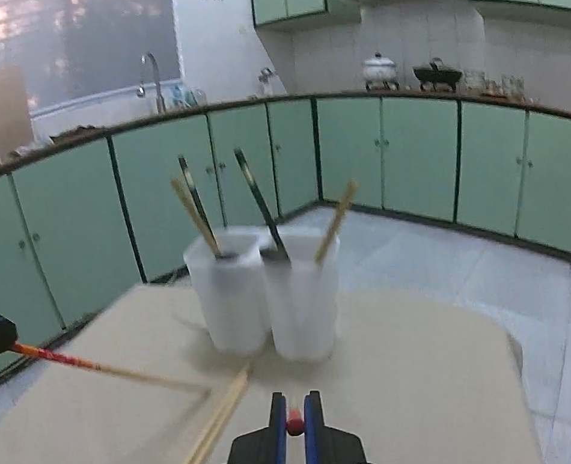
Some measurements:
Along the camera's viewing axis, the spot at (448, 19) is two hundred one centimetres out.
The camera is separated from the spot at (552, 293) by one hundred thirty centimetres.
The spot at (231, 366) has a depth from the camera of thirty-eight centimetres.
